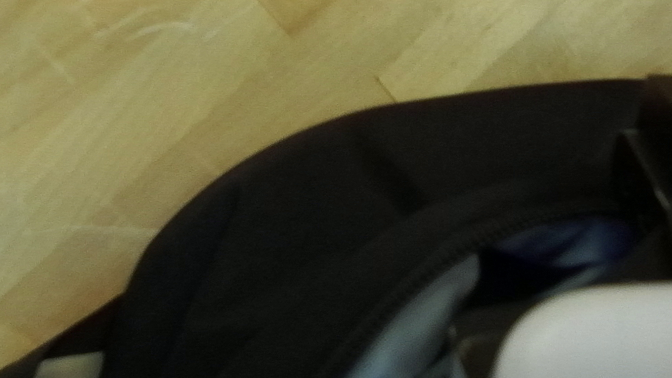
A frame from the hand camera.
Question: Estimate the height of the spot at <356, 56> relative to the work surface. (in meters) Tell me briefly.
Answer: Its height is 0.000 meters.

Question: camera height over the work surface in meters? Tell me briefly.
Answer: It's 0.215 meters up.

